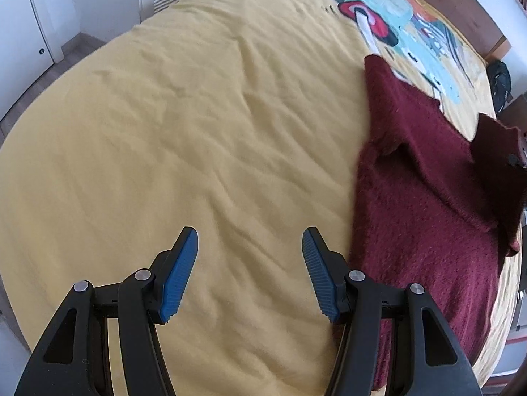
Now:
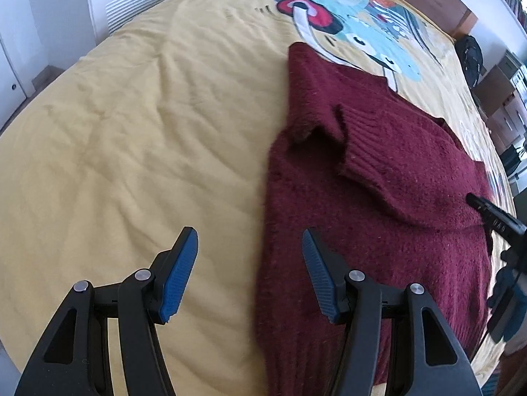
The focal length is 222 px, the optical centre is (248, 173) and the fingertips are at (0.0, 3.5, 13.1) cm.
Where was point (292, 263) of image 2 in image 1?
[374, 265]
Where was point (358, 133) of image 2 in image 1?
[429, 154]
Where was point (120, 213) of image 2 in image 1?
[212, 205]
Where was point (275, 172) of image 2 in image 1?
[367, 180]
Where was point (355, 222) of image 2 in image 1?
[416, 232]
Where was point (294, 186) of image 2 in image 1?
[379, 195]
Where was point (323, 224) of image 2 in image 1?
[396, 232]
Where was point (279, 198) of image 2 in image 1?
[370, 206]
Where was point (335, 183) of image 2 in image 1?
[407, 196]
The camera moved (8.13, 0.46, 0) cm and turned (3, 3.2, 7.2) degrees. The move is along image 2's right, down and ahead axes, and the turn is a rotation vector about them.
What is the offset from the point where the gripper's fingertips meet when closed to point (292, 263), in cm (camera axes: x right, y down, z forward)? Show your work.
In image 1: (374, 265)
Lens distortion: too large to triangulate
Depth by eye ≈ 17.1 cm
Right of the camera ≈ 3.6 cm
Down from the camera ≈ 7.4 cm
Offset = (right, down, depth) - fingertips = (3.6, 7.4, 17.1) - (0.0, 3.5, 13.1) = (3.6, 3.9, 4.0) cm
Between the fingers? no
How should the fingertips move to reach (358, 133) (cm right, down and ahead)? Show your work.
In image 1: (429, 154)
Lens distortion: too large to triangulate
Depth by eye ≈ 21.9 cm
Right of the camera ≈ 12.2 cm
Down from the camera ≈ -4.4 cm
Offset = (right, down, depth) - fingertips = (12.2, -4.4, 21.9) - (0.0, 3.5, 13.1) = (12.2, -7.9, 8.8) cm
Between the fingers? no
